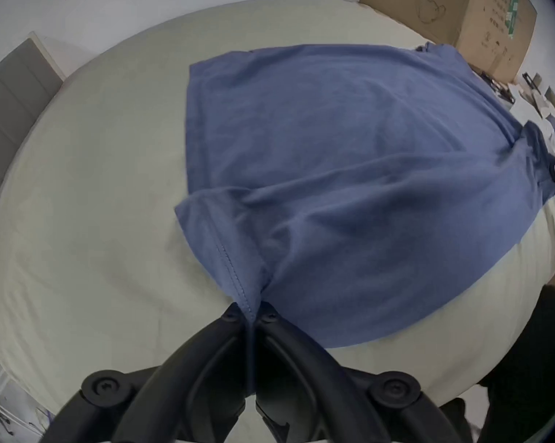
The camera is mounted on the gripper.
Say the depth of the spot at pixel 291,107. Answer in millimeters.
Looks like 197 millimeters.
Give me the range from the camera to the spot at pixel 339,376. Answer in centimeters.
5.3 centimeters or so.
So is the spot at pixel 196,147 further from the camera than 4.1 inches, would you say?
Yep.
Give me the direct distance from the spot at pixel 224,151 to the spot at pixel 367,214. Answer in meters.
Approximately 0.133 meters.
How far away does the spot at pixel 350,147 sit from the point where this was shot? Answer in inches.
Maybe 6.9 inches.
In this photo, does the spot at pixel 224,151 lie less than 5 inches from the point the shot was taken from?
Nope.
